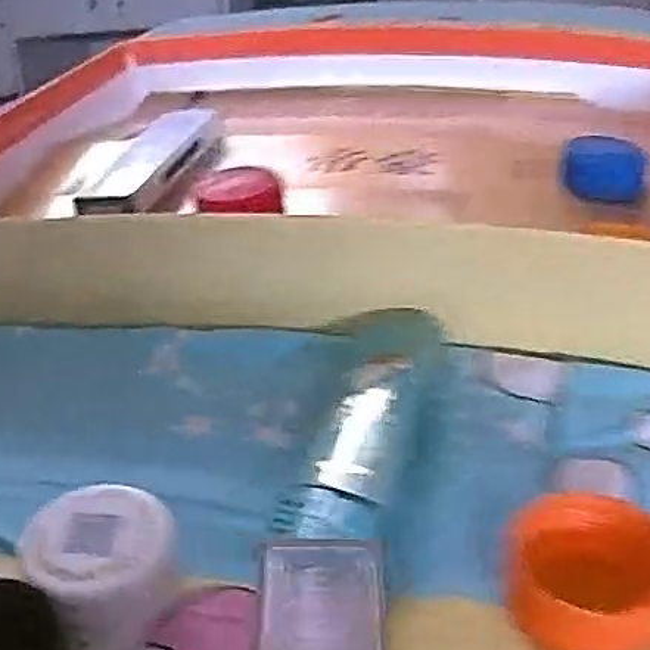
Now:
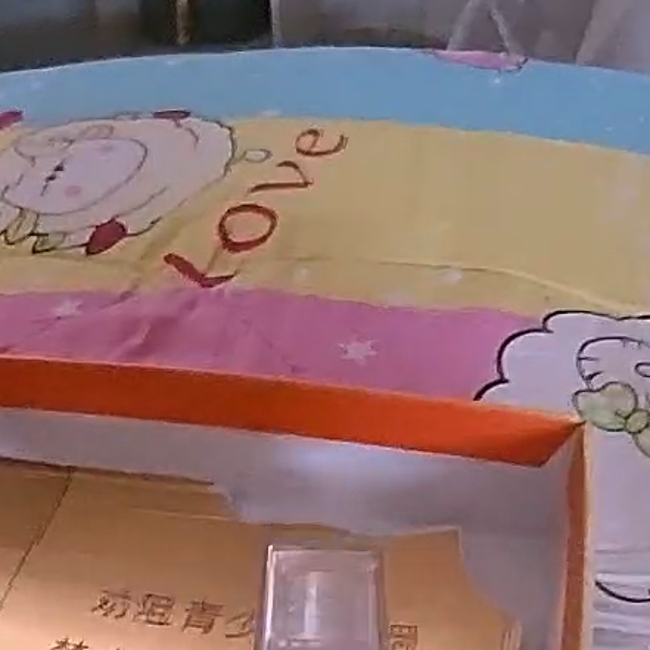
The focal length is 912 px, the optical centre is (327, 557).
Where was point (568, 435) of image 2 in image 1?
out of view
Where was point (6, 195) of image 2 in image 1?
hidden
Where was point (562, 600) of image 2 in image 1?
out of view
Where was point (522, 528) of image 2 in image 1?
out of view
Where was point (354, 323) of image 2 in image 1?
hidden
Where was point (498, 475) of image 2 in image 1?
out of view
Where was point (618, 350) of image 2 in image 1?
out of view
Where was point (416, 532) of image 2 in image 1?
out of view
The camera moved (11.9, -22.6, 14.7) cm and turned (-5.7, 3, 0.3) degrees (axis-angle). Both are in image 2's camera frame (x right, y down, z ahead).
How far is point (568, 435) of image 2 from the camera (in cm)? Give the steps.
Match in image 1: out of view, so can't triangulate
Estimated depth ≈ 16.4 cm
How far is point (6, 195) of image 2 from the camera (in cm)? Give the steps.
Match in image 1: hidden, so can't triangulate
Estimated depth ≈ 30.9 cm
